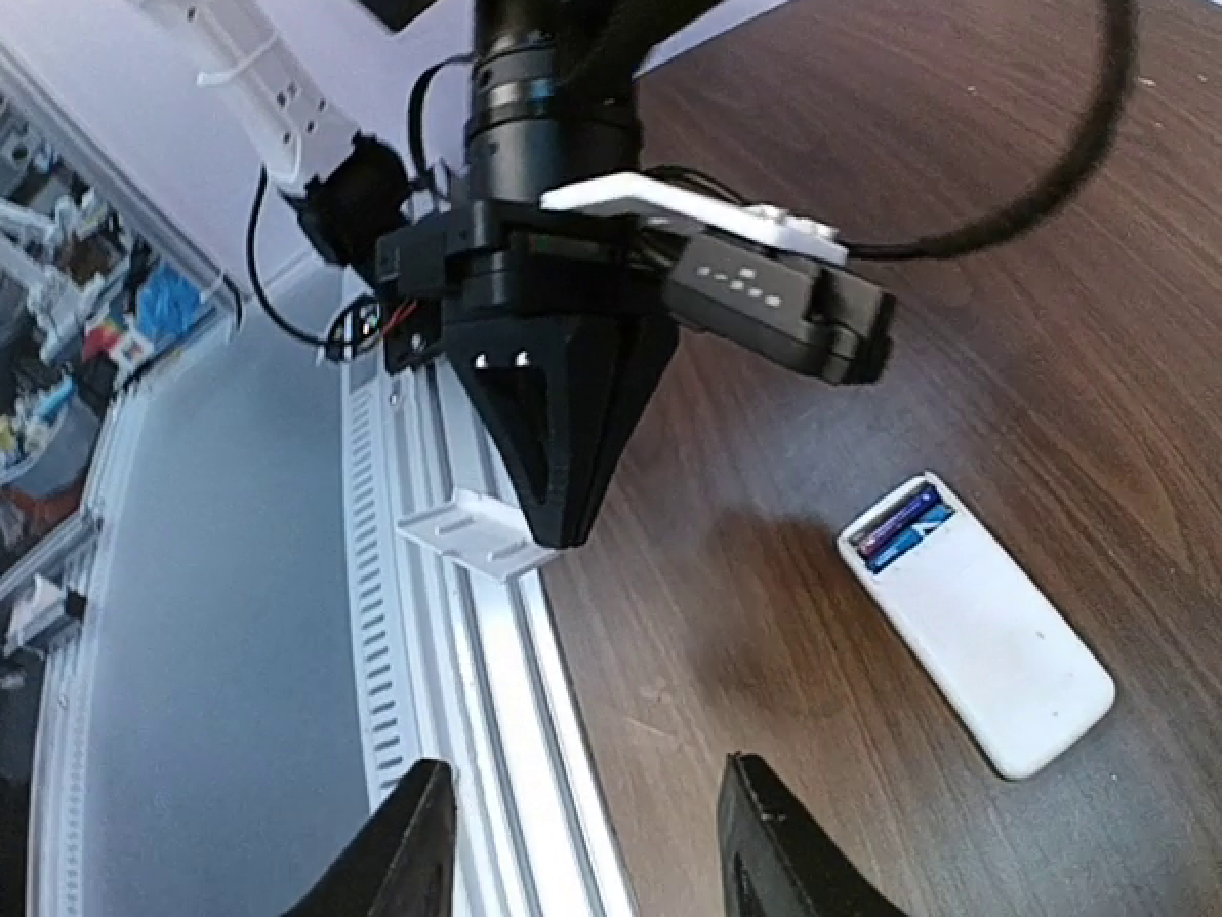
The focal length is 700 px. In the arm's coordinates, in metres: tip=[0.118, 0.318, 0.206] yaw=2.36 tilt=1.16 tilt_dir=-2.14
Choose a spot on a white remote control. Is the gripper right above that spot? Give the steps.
White remote control: at (1028, 690)
Going straight down, the gripper lands at: (804, 849)
Offset right in the picture ~ 0.096 m
Offset up in the picture ~ 0.037 m
Picture right, in the arm's axes = (cos(yaw), sin(yaw)) = (cos(2.36), sin(2.36)) = (-0.710, 0.704)
Picture up, in the arm's axes = (-sin(yaw), cos(yaw)) = (-0.704, -0.710)
Move = offset right * picture right + offset up * picture up = 0.096 * (-0.710, 0.704) + 0.037 * (-0.704, -0.710) = (-0.094, 0.041) m
Goal = tip + move = (0.118, 0.318) + (-0.094, 0.041) = (0.024, 0.359) m
Distance to move = sqrt((-0.094)**2 + 0.041**2) = 0.103 m
Lined up (within 0.02 m)? 0.103 >= 0.02, so no
